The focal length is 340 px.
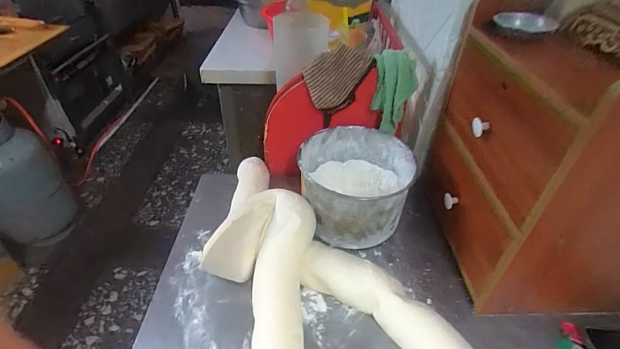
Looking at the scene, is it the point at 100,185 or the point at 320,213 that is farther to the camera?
the point at 100,185

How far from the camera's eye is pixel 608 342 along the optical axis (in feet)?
1.644

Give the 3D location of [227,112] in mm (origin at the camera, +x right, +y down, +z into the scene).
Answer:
(-348, -265, 1436)

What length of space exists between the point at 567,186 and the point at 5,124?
73.80 inches

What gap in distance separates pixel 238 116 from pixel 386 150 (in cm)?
90.1

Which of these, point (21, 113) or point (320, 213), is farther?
point (21, 113)

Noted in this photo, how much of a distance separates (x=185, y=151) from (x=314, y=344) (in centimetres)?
198.7

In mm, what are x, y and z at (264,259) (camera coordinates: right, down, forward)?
(-74, 137, 544)

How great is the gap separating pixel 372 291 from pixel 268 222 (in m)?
0.201

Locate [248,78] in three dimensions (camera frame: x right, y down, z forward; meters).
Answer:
(-0.216, -0.333, 1.180)

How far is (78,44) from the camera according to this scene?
2137 mm

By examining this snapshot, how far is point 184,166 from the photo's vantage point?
2.151 meters

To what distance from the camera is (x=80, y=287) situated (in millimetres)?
1666

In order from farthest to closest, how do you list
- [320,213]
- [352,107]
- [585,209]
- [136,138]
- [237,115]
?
[136,138], [237,115], [352,107], [320,213], [585,209]

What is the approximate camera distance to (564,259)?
452 mm

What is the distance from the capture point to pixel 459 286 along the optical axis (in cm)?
58.7

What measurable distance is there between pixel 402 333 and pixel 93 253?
1.744m

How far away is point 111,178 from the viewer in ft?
6.898

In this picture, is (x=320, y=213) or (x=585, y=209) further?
(x=320, y=213)

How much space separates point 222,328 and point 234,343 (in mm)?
31

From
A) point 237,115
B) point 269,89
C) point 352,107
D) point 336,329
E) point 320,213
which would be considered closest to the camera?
point 336,329

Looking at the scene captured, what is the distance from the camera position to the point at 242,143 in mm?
1580

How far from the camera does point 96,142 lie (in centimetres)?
218.9
